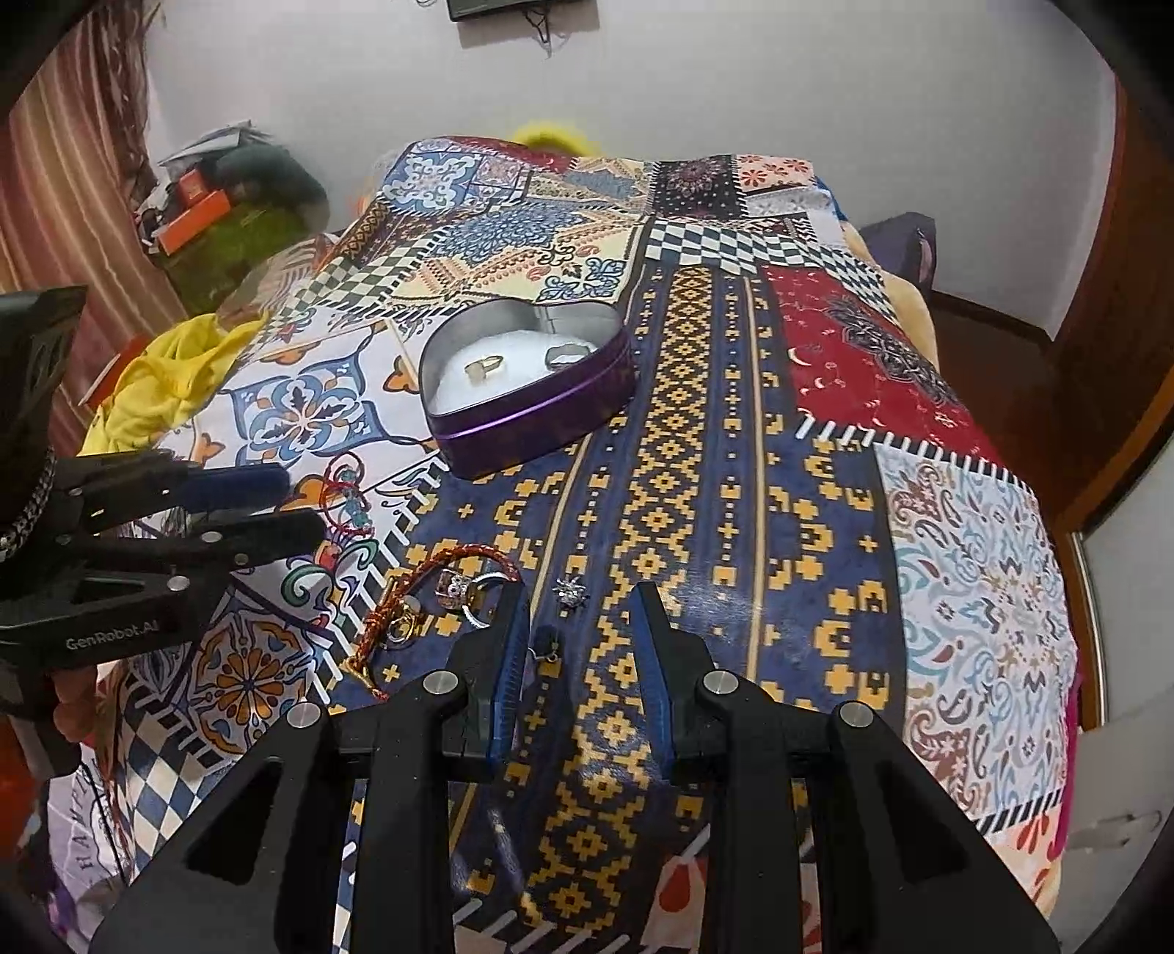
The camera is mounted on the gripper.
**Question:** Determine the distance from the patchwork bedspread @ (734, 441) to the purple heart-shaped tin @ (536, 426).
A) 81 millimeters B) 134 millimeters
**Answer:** A

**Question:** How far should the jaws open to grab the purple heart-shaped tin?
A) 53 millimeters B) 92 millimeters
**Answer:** B

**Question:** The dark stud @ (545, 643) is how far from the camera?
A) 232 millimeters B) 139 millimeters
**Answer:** B

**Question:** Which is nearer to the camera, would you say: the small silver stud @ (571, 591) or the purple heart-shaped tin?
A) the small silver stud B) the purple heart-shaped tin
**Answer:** A

